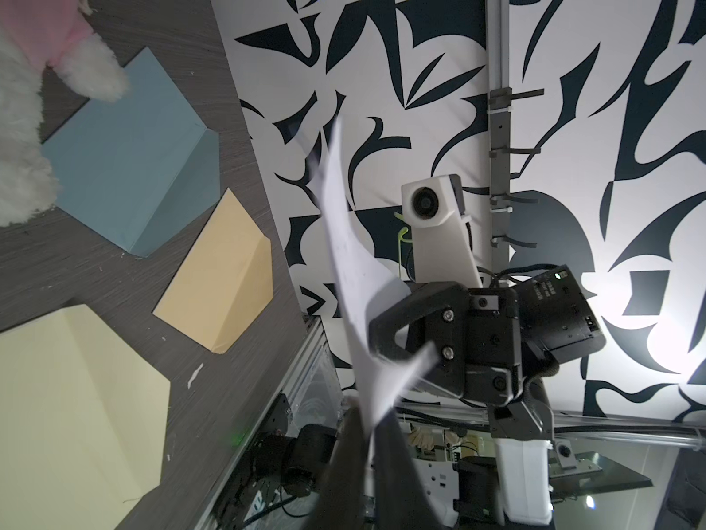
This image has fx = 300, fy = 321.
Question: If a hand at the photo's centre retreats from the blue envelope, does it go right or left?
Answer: right

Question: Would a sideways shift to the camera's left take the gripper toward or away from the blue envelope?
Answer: toward

